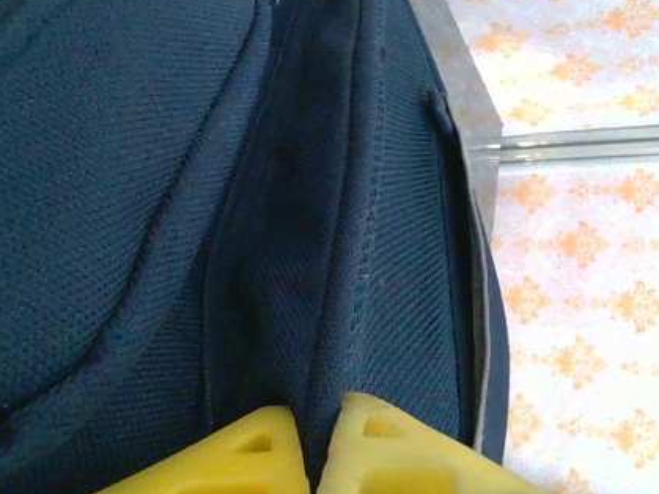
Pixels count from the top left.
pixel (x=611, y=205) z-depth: 75.6 cm.
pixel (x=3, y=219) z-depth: 8.1 cm.
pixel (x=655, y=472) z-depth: 64.0 cm.
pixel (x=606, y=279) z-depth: 72.8 cm.
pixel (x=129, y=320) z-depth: 9.4 cm.
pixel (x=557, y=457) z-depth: 68.7 cm.
